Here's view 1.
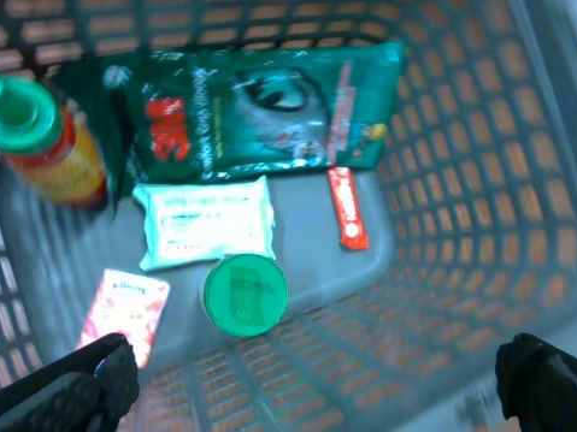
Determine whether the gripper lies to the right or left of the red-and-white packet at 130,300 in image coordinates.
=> Right
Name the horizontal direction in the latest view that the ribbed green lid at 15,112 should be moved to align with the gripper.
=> Right
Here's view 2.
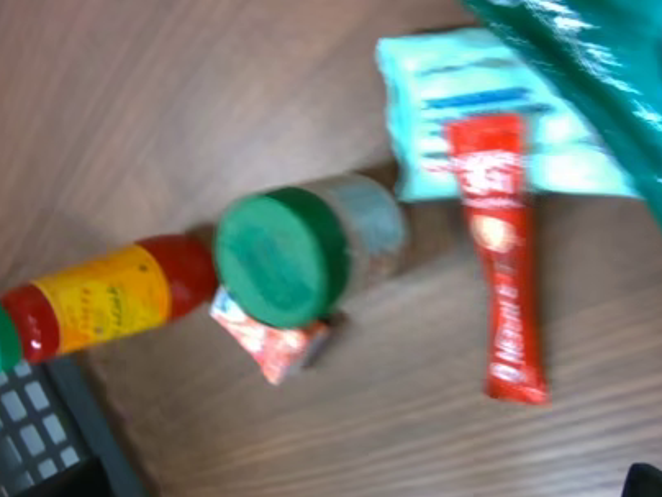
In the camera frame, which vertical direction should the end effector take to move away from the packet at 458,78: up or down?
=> Down
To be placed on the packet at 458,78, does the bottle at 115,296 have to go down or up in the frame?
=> Up
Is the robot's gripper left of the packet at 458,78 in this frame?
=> Yes
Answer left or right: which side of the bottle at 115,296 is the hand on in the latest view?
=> Right
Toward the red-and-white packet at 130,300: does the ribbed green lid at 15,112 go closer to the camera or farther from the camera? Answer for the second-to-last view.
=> Farther
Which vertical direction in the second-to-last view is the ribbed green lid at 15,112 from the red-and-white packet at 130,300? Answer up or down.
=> Up
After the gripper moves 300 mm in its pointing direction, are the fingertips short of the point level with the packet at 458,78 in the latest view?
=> No
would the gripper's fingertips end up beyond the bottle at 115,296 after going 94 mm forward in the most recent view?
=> No
